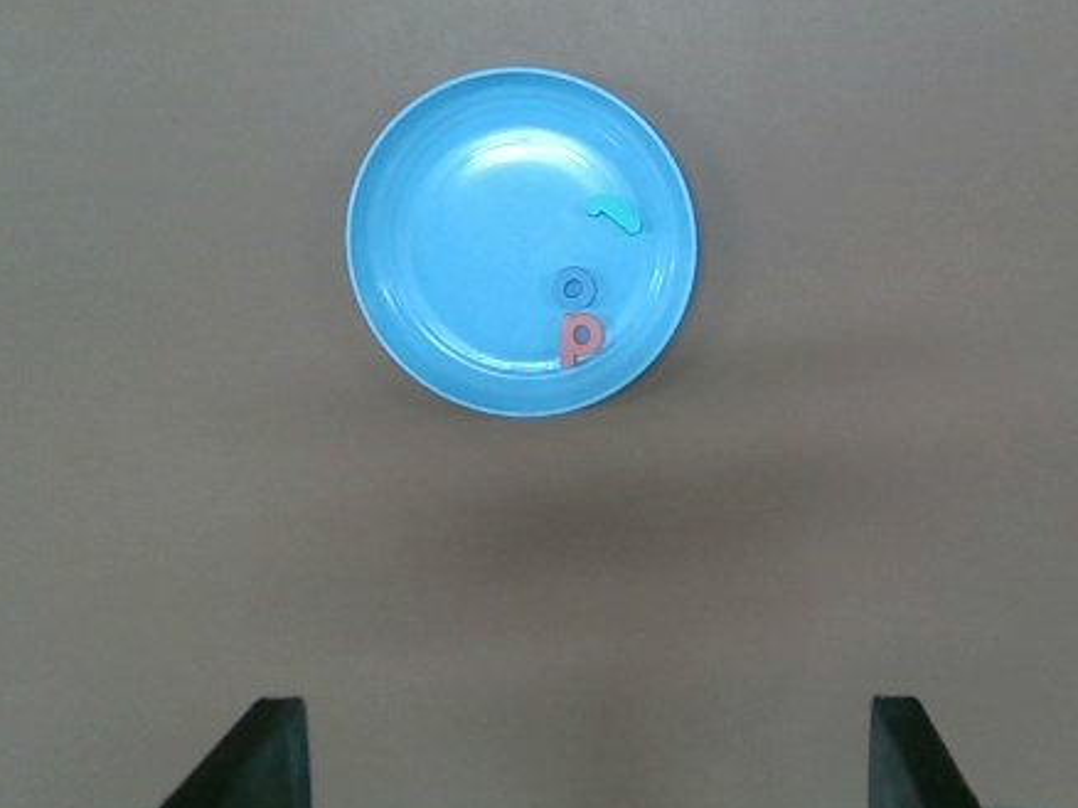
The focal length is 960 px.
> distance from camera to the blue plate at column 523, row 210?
555 millimetres.
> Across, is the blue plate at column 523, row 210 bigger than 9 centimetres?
Yep.
